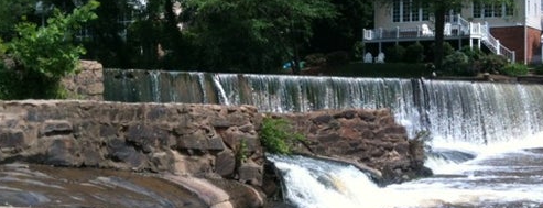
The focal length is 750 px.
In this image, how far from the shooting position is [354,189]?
1177 cm

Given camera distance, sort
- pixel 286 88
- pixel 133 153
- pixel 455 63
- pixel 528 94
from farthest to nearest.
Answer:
pixel 455 63 > pixel 528 94 > pixel 286 88 > pixel 133 153

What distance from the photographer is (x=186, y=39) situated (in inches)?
1437

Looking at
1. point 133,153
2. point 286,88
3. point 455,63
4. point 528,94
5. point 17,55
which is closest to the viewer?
point 133,153

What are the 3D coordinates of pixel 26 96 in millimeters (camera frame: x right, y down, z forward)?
(-4075, -128, 12398)

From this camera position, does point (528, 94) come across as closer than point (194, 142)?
No

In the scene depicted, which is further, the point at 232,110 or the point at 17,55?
the point at 17,55

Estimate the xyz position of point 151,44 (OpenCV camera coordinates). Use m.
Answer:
(-5.83, -2.89, 36.34)

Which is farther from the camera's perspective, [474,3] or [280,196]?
[474,3]

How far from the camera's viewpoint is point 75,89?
44.0 ft

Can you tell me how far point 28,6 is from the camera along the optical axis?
34.7 meters

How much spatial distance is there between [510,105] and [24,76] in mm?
19573

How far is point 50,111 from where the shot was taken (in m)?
8.29

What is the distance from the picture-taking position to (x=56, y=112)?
27.4ft

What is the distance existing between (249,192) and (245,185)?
0.30 meters

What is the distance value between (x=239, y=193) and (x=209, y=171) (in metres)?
0.67

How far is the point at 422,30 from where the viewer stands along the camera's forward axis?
43.6m

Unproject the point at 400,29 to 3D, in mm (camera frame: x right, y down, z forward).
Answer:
(7649, -4454, 45166)

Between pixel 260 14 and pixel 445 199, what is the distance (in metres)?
22.2

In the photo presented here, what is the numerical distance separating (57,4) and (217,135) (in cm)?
2749

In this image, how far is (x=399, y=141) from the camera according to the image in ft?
48.1

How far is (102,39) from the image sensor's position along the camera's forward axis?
1425 inches

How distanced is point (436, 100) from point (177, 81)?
32.1ft
